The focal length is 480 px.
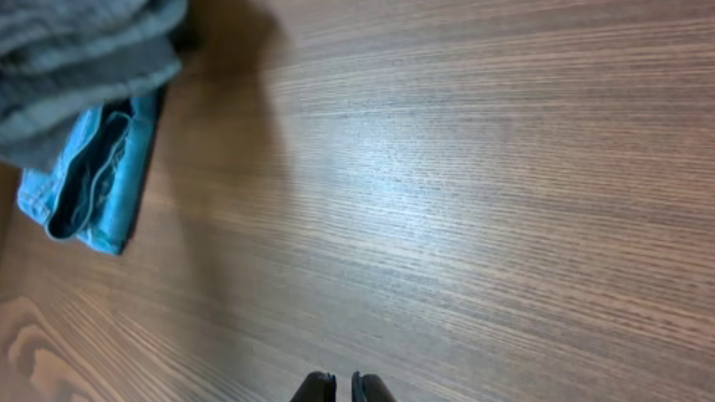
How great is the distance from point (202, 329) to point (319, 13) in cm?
28.7

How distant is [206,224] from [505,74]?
28.7cm

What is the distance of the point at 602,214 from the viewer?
243 mm

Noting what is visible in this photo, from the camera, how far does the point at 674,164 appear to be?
22.9 cm

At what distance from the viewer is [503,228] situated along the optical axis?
27.2 centimetres

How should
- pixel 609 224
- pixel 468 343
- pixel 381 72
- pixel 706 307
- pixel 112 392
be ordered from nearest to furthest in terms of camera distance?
1. pixel 706 307
2. pixel 609 224
3. pixel 468 343
4. pixel 381 72
5. pixel 112 392

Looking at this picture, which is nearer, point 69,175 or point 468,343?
point 468,343

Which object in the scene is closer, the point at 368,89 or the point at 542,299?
the point at 542,299

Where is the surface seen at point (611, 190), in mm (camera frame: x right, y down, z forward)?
(127, -5, 243)

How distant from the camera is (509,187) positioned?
10.78 inches

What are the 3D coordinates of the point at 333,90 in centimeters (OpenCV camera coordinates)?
(-1.9, -8.4, 36.9)

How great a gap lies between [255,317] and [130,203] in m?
0.229

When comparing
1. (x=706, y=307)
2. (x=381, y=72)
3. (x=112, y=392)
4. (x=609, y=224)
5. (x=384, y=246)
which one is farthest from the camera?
(x=112, y=392)

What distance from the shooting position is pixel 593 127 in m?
0.254

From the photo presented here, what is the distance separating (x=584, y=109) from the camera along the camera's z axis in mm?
258

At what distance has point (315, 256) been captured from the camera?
0.350 m

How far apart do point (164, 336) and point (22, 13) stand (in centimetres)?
29.0

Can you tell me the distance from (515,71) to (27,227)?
731 millimetres

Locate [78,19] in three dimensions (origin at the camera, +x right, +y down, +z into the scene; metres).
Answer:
(-0.204, -0.132, 0.346)

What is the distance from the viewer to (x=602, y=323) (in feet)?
0.769

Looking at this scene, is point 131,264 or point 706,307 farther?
point 131,264

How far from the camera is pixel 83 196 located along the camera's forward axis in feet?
1.666

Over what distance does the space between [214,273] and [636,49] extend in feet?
1.140
